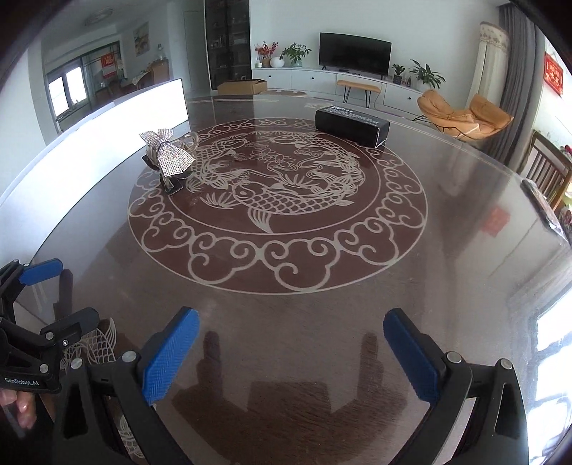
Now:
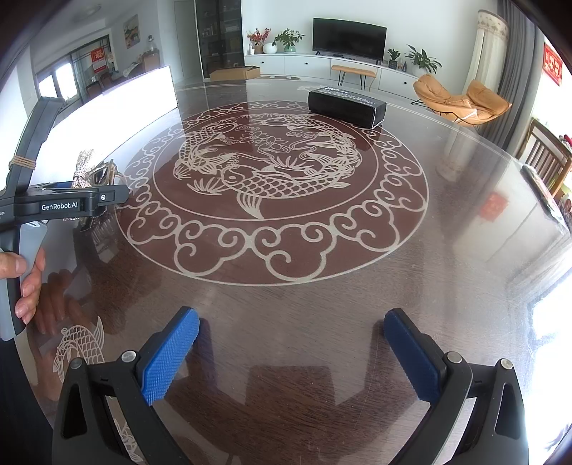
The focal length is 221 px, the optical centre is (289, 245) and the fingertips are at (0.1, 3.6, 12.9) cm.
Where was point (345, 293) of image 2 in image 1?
[348, 303]
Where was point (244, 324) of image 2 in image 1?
[253, 329]
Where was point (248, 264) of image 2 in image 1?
[258, 274]
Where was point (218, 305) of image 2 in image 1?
[229, 311]
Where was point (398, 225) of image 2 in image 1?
[397, 240]
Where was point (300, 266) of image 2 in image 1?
[306, 277]
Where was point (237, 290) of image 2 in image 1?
[248, 298]
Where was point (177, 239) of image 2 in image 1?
[191, 249]
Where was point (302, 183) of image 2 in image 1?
[308, 200]
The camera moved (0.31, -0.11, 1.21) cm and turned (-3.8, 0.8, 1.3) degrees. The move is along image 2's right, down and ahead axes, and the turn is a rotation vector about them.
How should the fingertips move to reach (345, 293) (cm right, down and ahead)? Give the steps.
In image 1: (348, 303)
Lens distortion: small
Without the rotation = (348, 303) rotated by (3.8, -0.8, -1.3) degrees = (345, 286)
Disparity in y = 286 − 293 = -7 px, too small to triangulate
Estimated depth ≈ 12.2 cm
Right of the camera ≈ 3.2 cm
Down from the camera ≈ 2.8 cm
Offset = (right, down, depth) − fingertips = (3.2, 2.8, 12.2) − (0.1, 3.6, 12.9) = (3.1, -0.8, -0.7) cm
Would the fingertips close on that exact spot? maybe
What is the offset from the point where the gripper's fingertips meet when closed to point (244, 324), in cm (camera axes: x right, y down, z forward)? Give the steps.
In image 1: (253, 329)
Lens distortion: small
Without the rotation = (253, 329) rotated by (3.8, -0.8, -1.3) degrees = (252, 314)
Disparity in y = 314 − 324 = -10 px
Pixels from centre = 314 − 245 = 69 px
Depth = (focal length × move down − pixels from centre × move ahead) / disparity = (221 × (-0.11) − 69 × 1.21) / (-10) = (-24.31 − 83.49) / (-10) = -107.8 / (-10) = 10.8 cm
Right of the camera ≈ -2.4 cm
Down from the camera ≈ 4.1 cm
Offset = (right, down, depth) − fingertips = (-2.4, 4.1, 10.8) − (0.1, 3.6, 12.9) = (-2.5, 0.5, -2.1) cm
Would the fingertips close on that exact spot? maybe
